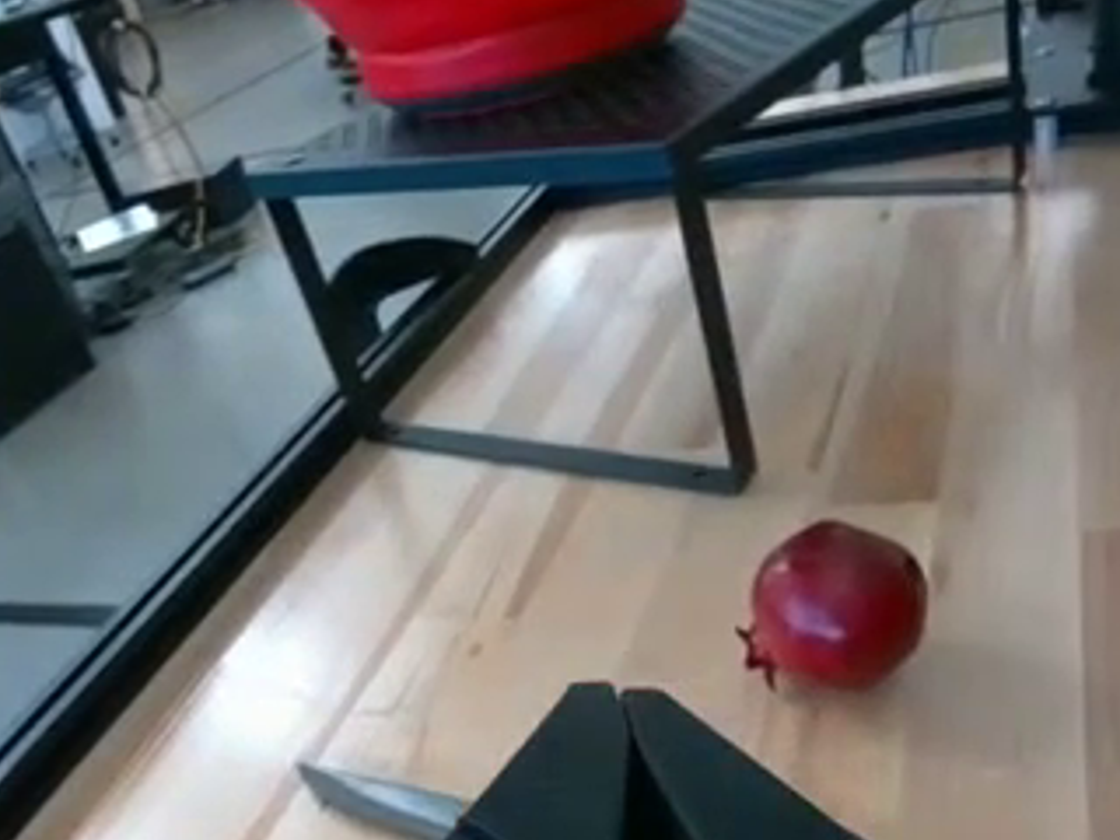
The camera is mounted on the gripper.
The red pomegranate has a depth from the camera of 31 cm.
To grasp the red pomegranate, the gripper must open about 5 cm.
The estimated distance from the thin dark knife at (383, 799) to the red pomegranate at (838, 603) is 14 cm.
